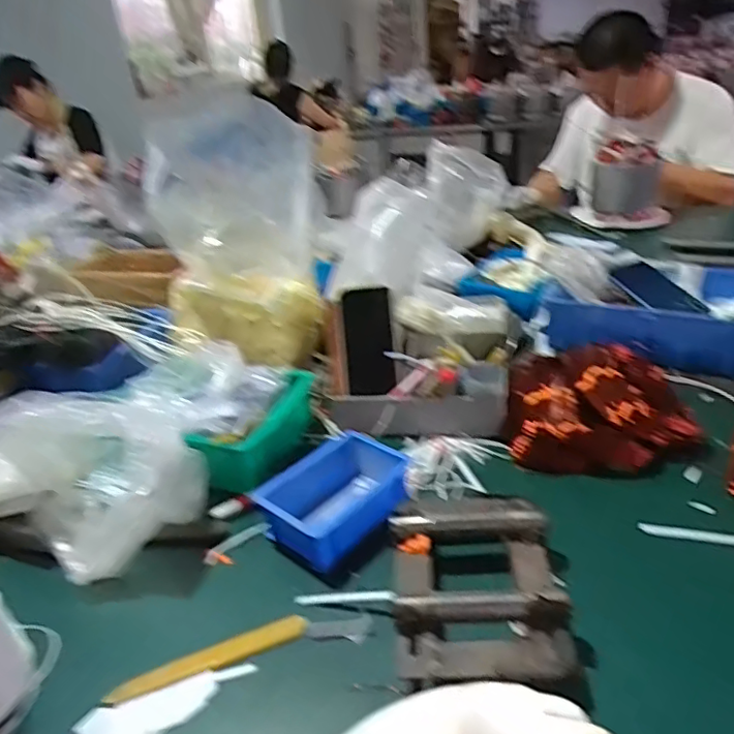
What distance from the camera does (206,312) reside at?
91.3 cm

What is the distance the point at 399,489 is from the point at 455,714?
41.5 centimetres

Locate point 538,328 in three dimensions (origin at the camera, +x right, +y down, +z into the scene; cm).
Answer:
(28.5, -6.5, 100.6)

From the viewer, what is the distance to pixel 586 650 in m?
0.478

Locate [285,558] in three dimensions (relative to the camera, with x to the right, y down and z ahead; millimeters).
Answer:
(-79, 186, 586)

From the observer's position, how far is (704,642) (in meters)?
0.506

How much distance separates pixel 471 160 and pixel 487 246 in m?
0.223

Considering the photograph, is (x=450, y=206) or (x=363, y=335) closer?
(x=363, y=335)

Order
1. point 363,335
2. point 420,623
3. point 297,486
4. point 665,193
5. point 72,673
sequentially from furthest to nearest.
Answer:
1. point 665,193
2. point 363,335
3. point 297,486
4. point 72,673
5. point 420,623

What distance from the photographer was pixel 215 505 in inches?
26.20

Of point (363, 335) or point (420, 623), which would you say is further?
point (363, 335)

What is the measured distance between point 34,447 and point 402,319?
0.459 metres

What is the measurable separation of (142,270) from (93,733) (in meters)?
0.777

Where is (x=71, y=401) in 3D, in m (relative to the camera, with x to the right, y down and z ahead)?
(-0.311, 0.037, 0.636)

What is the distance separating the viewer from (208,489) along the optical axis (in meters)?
0.650

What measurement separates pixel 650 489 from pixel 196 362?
542mm

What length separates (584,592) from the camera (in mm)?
540

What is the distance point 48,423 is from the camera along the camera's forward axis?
62.6 centimetres

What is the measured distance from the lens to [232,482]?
2.198 feet

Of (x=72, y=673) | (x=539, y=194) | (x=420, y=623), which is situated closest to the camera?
(x=420, y=623)

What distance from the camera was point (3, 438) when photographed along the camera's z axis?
0.654 m

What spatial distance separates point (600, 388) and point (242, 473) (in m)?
0.437

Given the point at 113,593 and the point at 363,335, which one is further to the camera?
the point at 363,335
